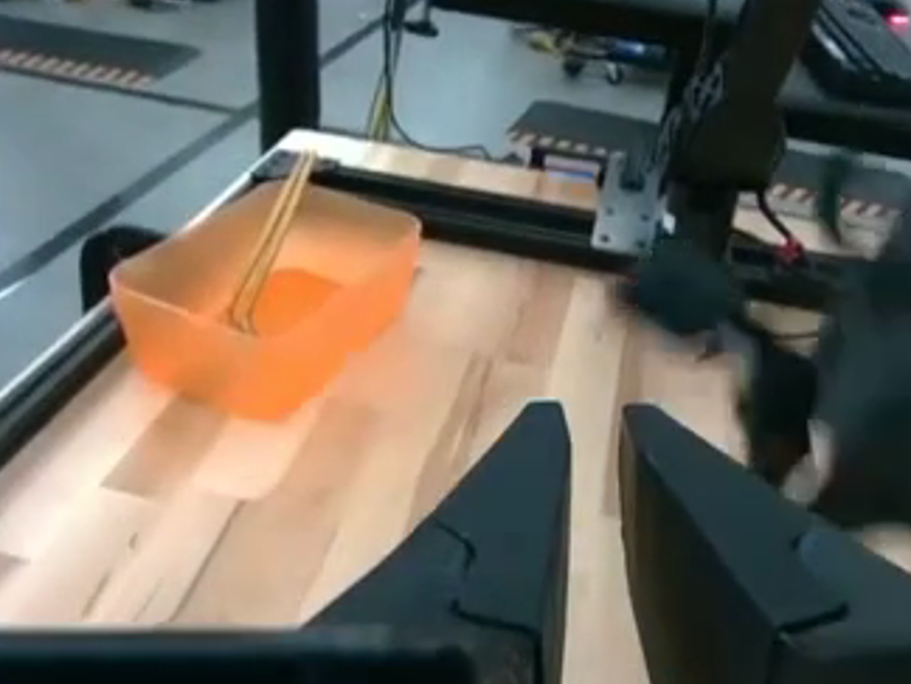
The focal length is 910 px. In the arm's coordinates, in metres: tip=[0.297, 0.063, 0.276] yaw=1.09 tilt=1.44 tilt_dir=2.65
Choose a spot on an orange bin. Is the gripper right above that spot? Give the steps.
Orange bin: pixel (268, 367)
Where the gripper would land: below the image
Offset right in the image ≈ -0.125 m
Offset up in the image ≈ 0.346 m
Image right, in the arm's axes = (cos(yaw), sin(yaw)) = (cos(1.09), sin(1.09)) = (0.462, 0.887)
Image up, in the arm's axes = (-sin(yaw), cos(yaw)) = (-0.887, 0.462)
Move = offset right × image right + offset up × image up = -0.125 × (0.462, 0.887) + 0.346 × (-0.887, 0.462) = (-0.365, 0.049) m
Goal = tip + move = (0.297, 0.063) + (-0.365, 0.049) = (-0.068, 0.112) m
Distance to move = √((-0.365)² + 0.049²) = 0.368 m
Lined up (within 0.02 m)? 0.368 ≥ 0.02, so no
